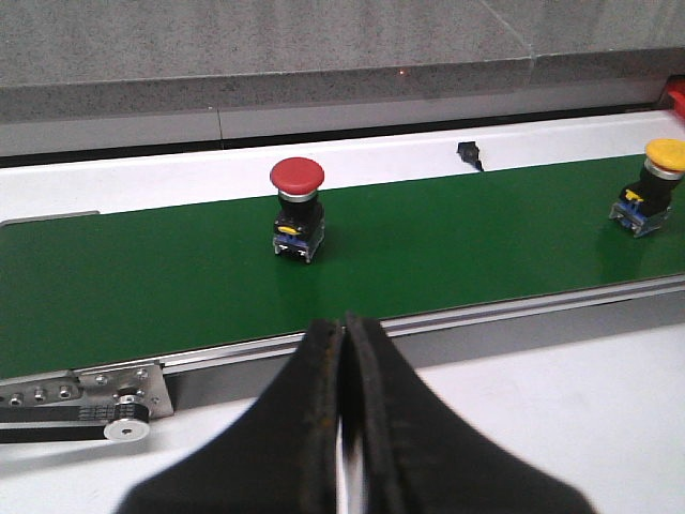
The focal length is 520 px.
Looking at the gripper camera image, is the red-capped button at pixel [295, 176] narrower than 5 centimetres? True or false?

true

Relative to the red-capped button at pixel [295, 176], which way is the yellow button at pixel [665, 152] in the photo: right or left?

right

